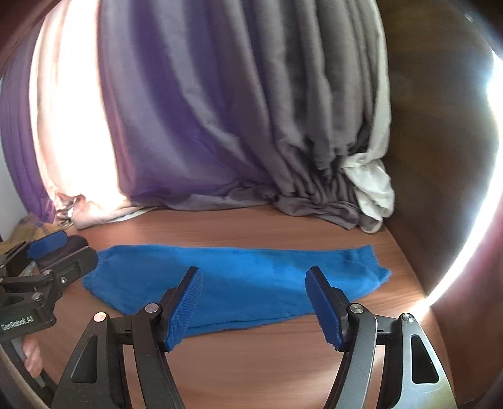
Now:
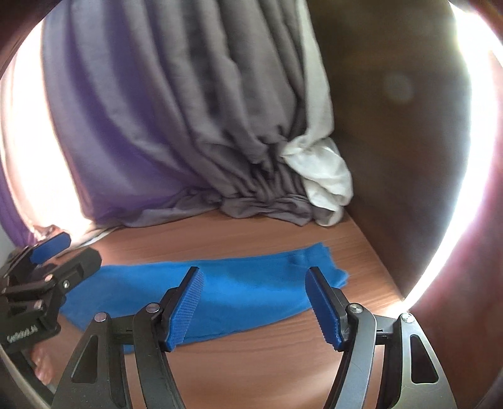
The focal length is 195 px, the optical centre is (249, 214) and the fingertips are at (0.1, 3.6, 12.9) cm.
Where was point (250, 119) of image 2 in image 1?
[333, 132]
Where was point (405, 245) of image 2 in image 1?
[431, 253]
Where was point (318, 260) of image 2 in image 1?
[368, 258]
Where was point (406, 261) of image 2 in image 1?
[431, 266]
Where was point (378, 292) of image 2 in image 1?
[406, 290]
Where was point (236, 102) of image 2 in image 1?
[326, 116]
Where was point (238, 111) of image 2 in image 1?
[326, 124]
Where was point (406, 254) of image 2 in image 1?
[431, 261]
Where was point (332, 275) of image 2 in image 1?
[378, 272]
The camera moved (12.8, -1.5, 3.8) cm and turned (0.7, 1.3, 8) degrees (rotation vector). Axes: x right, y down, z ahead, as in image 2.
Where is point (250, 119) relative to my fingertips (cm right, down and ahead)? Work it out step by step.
In image 1: (333, 132)
Lens distortion: too large to triangulate
Depth ≈ 30.1 cm
Right of the camera ≈ 0.0 cm
Down from the camera ≈ -16.2 cm
Offset = (right, down, depth) - fingertips = (0.0, -16.2, 30.1) - (0.1, 3.6, 12.9) = (-0.1, -19.8, 17.2) cm
Would closing now pinch that exact spot? no
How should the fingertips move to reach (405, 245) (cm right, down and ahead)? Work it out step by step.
In image 1: (431, 253)
Lens distortion: too large to triangulate
Depth ≈ 21.5 cm
Right of the camera ≈ 22.7 cm
Down from the camera ≈ 4.4 cm
Offset = (right, down, depth) - fingertips = (22.7, 4.4, 21.5) - (0.1, 3.6, 12.9) = (22.6, 0.8, 8.6) cm
Would closing now pinch that exact spot? no
